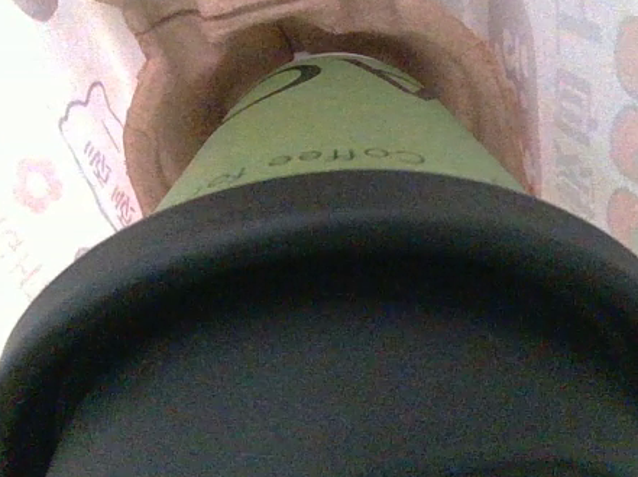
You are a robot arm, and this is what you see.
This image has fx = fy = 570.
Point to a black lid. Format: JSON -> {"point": [352, 372]}
